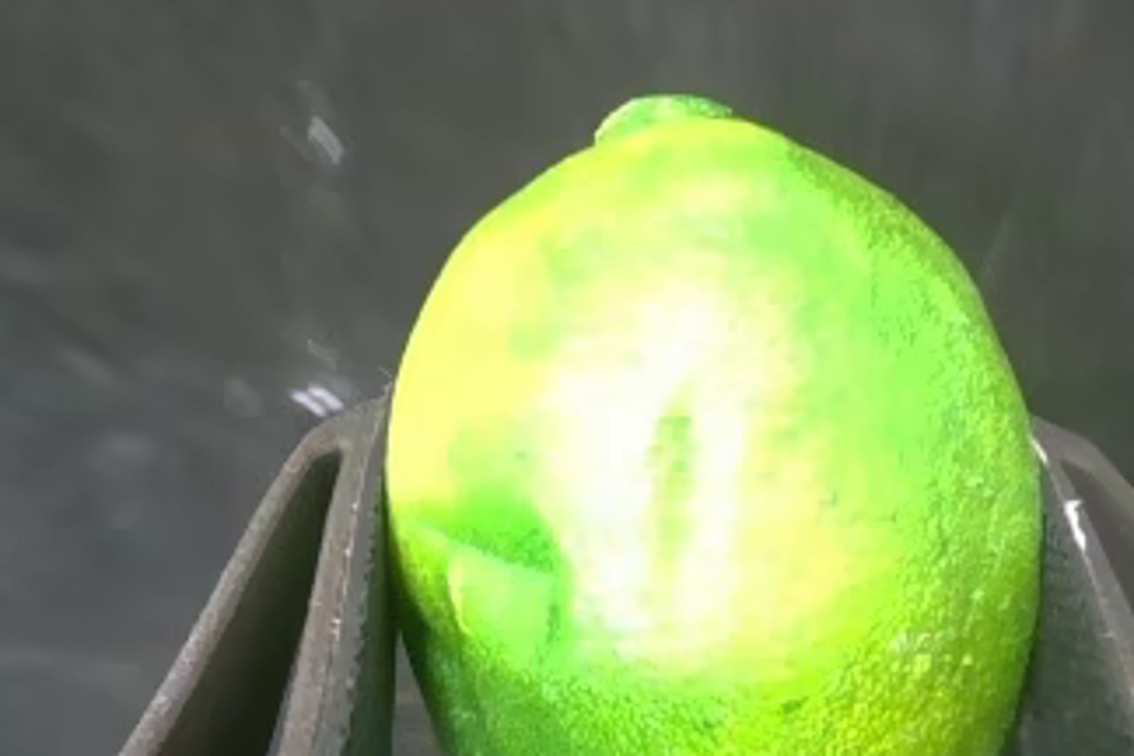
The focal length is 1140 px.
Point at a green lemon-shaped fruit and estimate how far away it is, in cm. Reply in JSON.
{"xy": [712, 463], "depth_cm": 8.5}
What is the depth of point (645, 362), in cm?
8.7
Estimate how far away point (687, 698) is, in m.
0.086
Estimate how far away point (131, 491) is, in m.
0.158
